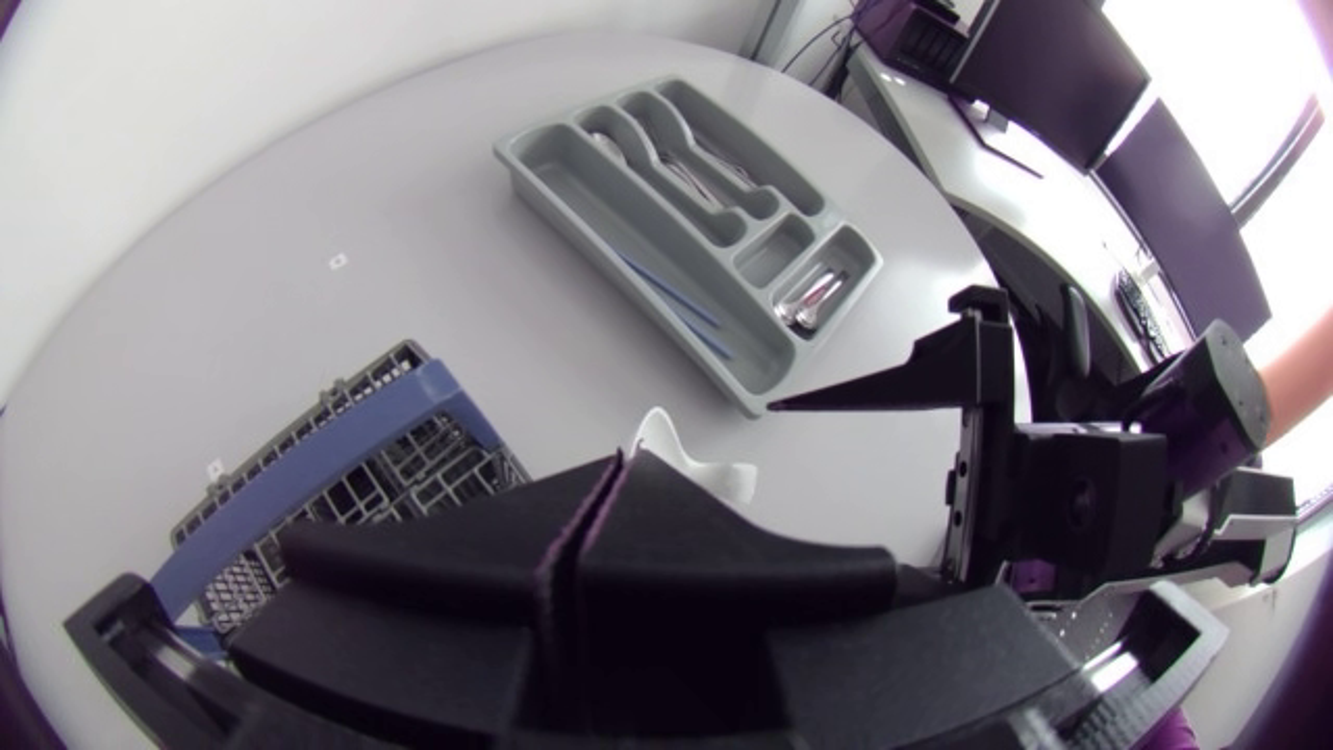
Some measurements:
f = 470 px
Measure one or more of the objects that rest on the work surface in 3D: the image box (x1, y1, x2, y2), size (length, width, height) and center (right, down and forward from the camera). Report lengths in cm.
- gray cutlery tray: [494, 79, 883, 417], [36.2, 30.1, 5.8], [3.9, -17.1, 46.7] cm

